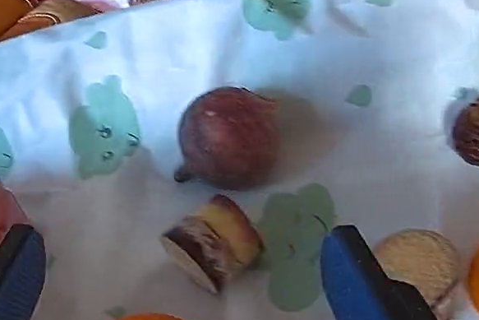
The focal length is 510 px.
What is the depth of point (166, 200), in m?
0.259
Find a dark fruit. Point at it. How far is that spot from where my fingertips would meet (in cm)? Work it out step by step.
Where the fingertips would meet: at (185, 240), depth ~ 12.9 cm
Dark fruit: at (226, 130), depth ~ 22.8 cm
Forward = object depth - fingertip depth = 22.8 - 12.9 = 9.9 cm
Right of the fingertips ~ 1.9 cm
Down from the fingertips ~ -2.3 cm
Straight-line distance = sqrt(forward**2 + right**2 + down**2) = sqrt(9.9**2 + 1.9**2 + (-2.3)**2) = 10.3 cm
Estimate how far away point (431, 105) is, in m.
0.244
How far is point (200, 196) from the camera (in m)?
0.254
